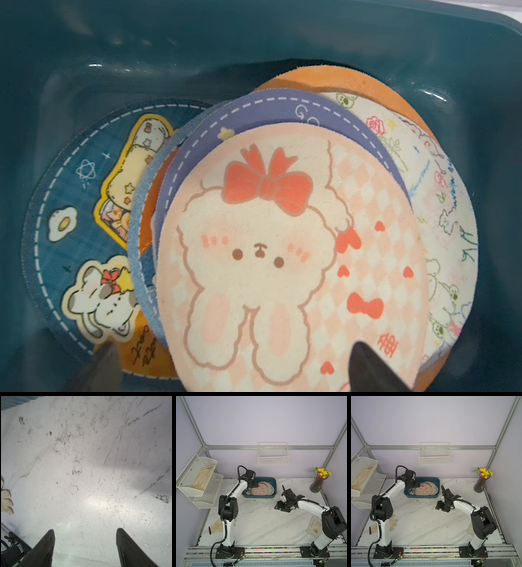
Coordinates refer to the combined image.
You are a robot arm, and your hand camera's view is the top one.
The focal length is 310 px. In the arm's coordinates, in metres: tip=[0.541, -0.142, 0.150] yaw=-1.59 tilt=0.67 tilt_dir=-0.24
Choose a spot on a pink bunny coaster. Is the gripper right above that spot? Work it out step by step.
Pink bunny coaster: pixel (259, 247)
Where the gripper would land: (217, 308)
Offset right in the image ≈ 0.024 m
Offset up in the image ≈ 0.032 m
Image right, in the arm's axes = (cos(yaw), sin(yaw)) = (cos(-1.59), sin(-1.59)) = (-0.019, -1.000)
Image up, in the arm's axes = (-sin(yaw), cos(yaw)) = (1.000, -0.019)
Move = offset right × image right + offset up × image up = 0.024 × (-0.019, -1.000) + 0.032 × (1.000, -0.019) = (0.032, -0.025) m
New position = tip + move = (0.541, -0.142) + (0.032, -0.025) = (0.573, -0.167) m
Distance to move = √(0.032² + (-0.025)²) = 0.041 m
Lined up (within 0.02 m)? 0.041 ≥ 0.02, so no
